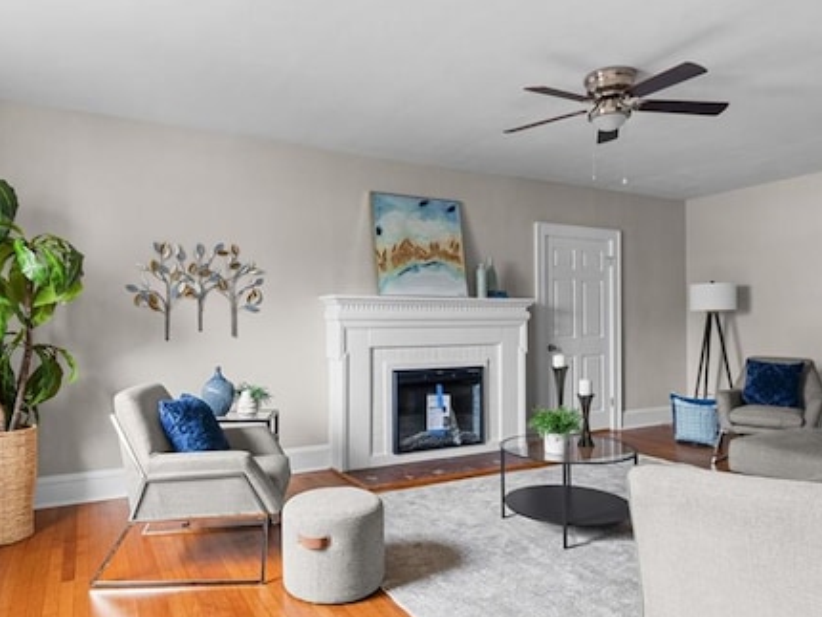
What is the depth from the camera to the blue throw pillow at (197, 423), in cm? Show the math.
Edges: (158, 403), (229, 448)
Real size parallel to the image plane ≈ 40.1 cm
Size in pixels = √((229 - 158)² + (448 - 403)²) = 84 px
Focal length ≈ 600 px
Depth = focal length · real size / size in pixels = 600 · 40.1 / 84 = 286.4 cm
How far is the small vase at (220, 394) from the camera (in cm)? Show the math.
Edges: (207, 378), (231, 408)
Real size parallel to the image plane ≈ 24.2 cm
Size in pixels = √((231 - 207)² + (408 - 378)²) = 38 px
Depth = focal length · real size / size in pixels = 600 · 24.2 / 38 = 382.1 cm
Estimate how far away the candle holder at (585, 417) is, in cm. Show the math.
Edges: (585, 394), (586, 447)
Real size parallel to the image plane ≈ 30.7 cm
Size in pixels = √((586 - 585)² + (447 - 394)²) = 53 px
Depth = focal length · real size / size in pixels = 600 · 30.7 / 53 = 347.5 cm
